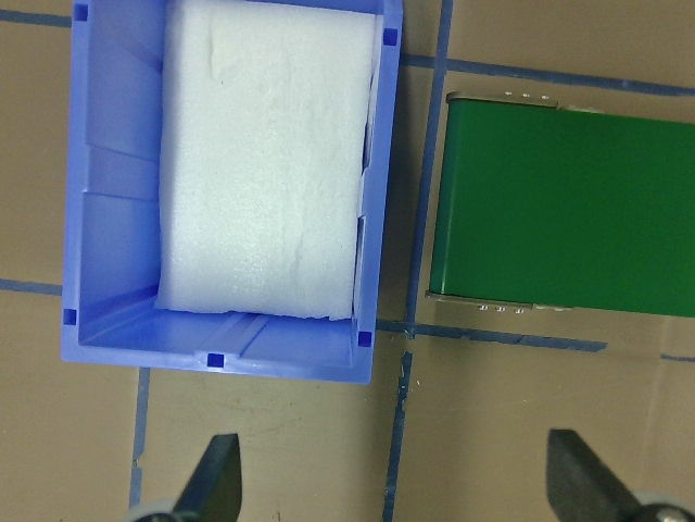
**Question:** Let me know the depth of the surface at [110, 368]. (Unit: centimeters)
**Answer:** Somewhere near 46.3 cm.

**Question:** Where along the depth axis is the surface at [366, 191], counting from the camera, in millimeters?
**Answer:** The surface at [366, 191] sits about 322 mm away.

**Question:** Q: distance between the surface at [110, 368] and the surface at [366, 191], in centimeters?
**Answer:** Best guess: 30.7 cm.

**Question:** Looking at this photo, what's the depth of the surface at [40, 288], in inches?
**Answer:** Close to 17.9 in.

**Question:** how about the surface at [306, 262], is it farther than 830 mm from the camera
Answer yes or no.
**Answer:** no

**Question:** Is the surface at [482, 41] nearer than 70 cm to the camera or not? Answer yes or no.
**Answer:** yes

